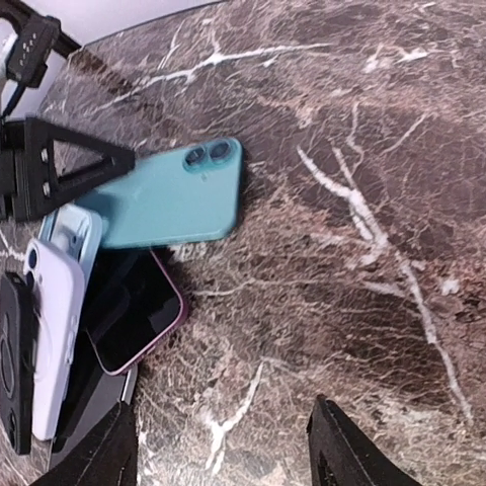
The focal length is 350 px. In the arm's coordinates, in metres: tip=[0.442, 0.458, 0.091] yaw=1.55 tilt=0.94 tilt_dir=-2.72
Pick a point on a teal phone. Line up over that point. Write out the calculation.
Teal phone: at (173, 197)
Where the gripper would land: (302, 400)
Offset right in the picture ≈ -0.070 m
Offset up in the picture ≈ 0.120 m
Picture right, in the arm's axes = (cos(yaw), sin(yaw)) = (cos(1.55), sin(1.55)) = (0.021, 1.000)
Picture up, in the arm's axes = (-sin(yaw), cos(yaw)) = (-1.000, 0.021)
Move = offset right * picture right + offset up * picture up = -0.070 * (0.021, 1.000) + 0.120 * (-1.000, 0.021) = (-0.121, -0.067) m
Target = tip + move = (0.442, 0.458) + (-0.121, -0.067) = (0.321, 0.391) m
Length of the move = sqrt((-0.121)^2 + (-0.067)^2) = 0.138 m
Lined up before moving (within 0.02 m)? 0.138 >= 0.02, so no
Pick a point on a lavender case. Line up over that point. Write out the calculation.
Lavender case: at (50, 324)
Where the gripper would land: (302, 400)
Offset right in the picture ≈ -0.162 m
Offset up in the picture ≈ 0.042 m
Picture right, in the arm's axes = (cos(yaw), sin(yaw)) = (cos(1.55), sin(1.55)) = (0.021, 1.000)
Picture up, in the arm's axes = (-sin(yaw), cos(yaw)) = (-1.000, 0.021)
Move = offset right * picture right + offset up * picture up = -0.162 * (0.021, 1.000) + 0.042 * (-1.000, 0.021) = (-0.045, -0.161) m
Target = tip + move = (0.442, 0.458) + (-0.045, -0.161) = (0.397, 0.297) m
Length of the move = sqrt((-0.045)^2 + (-0.161)^2) = 0.167 m
Lined up before moving (within 0.02 m)? 0.167 >= 0.02, so no
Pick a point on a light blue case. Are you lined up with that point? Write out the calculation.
Light blue case: at (70, 231)
Where the gripper would land: (302, 400)
Offset right in the picture ≈ -0.148 m
Offset up in the picture ≈ 0.108 m
Picture right, in the arm's axes = (cos(yaw), sin(yaw)) = (cos(1.55), sin(1.55)) = (0.021, 1.000)
Picture up, in the arm's axes = (-sin(yaw), cos(yaw)) = (-1.000, 0.021)
Move = offset right * picture right + offset up * picture up = -0.148 * (0.021, 1.000) + 0.108 * (-1.000, 0.021) = (-0.111, -0.146) m
Target = tip + move = (0.442, 0.458) + (-0.111, -0.146) = (0.331, 0.312) m
Length of the move = sqrt((-0.111)^2 + (-0.146)^2) = 0.183 m
Lined up (within 0.02 m)? 0.183 >= 0.02, so no
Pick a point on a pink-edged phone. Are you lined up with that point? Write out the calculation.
Pink-edged phone: at (136, 314)
Where the gripper would land: (302, 400)
Offset right in the picture ≈ -0.099 m
Offset up in the picture ≈ 0.050 m
Picture right, in the arm's axes = (cos(yaw), sin(yaw)) = (cos(1.55), sin(1.55)) = (0.021, 1.000)
Picture up, in the arm's axes = (-sin(yaw), cos(yaw)) = (-1.000, 0.021)
Move = offset right * picture right + offset up * picture up = -0.099 * (0.021, 1.000) + 0.050 * (-1.000, 0.021) = (-0.052, -0.098) m
Target = tip + move = (0.442, 0.458) + (-0.052, -0.098) = (0.390, 0.360) m
Length of the move = sqrt((-0.052)^2 + (-0.098)^2) = 0.111 m
Lined up (within 0.02 m)? 0.111 >= 0.02, so no
